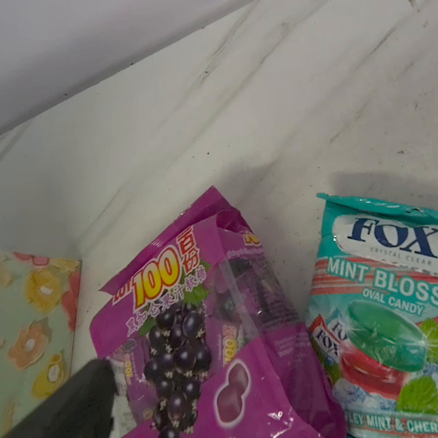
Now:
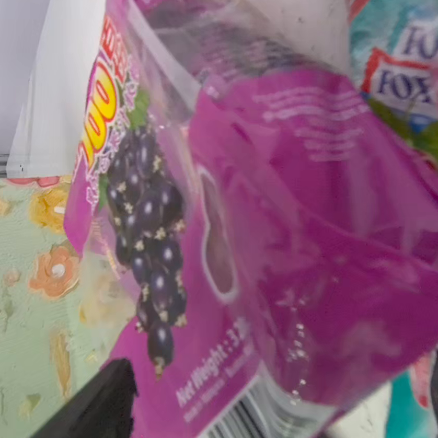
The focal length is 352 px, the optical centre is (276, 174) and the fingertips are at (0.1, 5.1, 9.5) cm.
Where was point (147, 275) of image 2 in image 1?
[168, 394]
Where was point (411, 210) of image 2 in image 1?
[317, 403]
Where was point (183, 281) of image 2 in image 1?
[197, 407]
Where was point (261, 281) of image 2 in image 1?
[259, 426]
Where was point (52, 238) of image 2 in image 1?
[34, 314]
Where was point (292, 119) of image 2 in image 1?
[287, 358]
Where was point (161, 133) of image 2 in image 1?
[207, 318]
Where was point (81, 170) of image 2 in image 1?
[126, 301]
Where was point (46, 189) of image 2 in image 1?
[38, 268]
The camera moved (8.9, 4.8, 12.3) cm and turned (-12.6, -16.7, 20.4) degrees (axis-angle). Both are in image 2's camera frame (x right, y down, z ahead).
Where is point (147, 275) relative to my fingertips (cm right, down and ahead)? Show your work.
Same point in image 1: (168, 394)
Lens distortion: small
With the camera's turn undone = (168, 394) rotated by (12.6, 16.7, -20.4) degrees = (338, 300)
Disparity in x = 338 − 147 = 191 px
Pixels from centre = 338 − 276 = 62 px
Depth = (focal length × move right − pixels from centre × move ahead) ÷ disparity = (352 × 8.9 − 62 × 12.3) ÷ 191 = (3132.8 − 762.6) ÷ 191 = 2370.2 ÷ 191 = 12.4 cm
Right of the camera ≈ -4.6 cm
Down from the camera ≈ 3.3 cm
Offset = (right, down, depth) − fingertips = (-4.6, 3.3, 12.4) − (0.1, 5.1, 9.5) = (-4.7, -1.8, 2.9) cm
Between the fingers? no
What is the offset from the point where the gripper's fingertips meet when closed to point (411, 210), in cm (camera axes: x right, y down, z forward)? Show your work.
Same point in image 1: (317, 403)
Lens distortion: small, but non-square pixels can throw off triangulation
Depth ≈ 8.9 cm
Right of the camera = (x − centre x) × depth ÷ focal length = (411 − 276) × 8.9 ÷ 352 = 3.4 cm
Down from the camera = (y − centre y) × depth ÷ focal length = (210 − 174) × 8.9 ÷ 352 = 0.9 cm
Offset = (right, down, depth) − fingertips = (3.4, 0.9, 8.9) − (0.1, 5.1, 9.5) = (3.3, -4.2, -0.6) cm
Between the fingers? no
